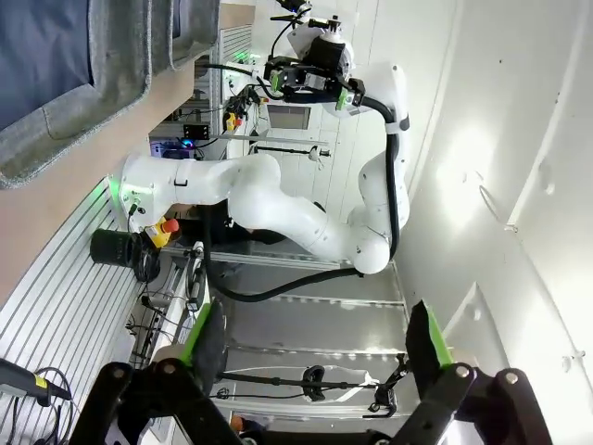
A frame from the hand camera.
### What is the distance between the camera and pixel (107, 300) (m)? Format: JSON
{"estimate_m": 0.728}

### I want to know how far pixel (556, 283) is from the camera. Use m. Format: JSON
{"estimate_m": 1.425}

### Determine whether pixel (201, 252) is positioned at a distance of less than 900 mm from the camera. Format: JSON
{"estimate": false}

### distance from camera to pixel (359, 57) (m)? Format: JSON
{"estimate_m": 2.899}

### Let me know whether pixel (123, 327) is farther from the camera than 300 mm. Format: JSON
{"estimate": true}

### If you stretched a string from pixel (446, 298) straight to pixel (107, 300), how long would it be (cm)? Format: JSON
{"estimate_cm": 263.8}

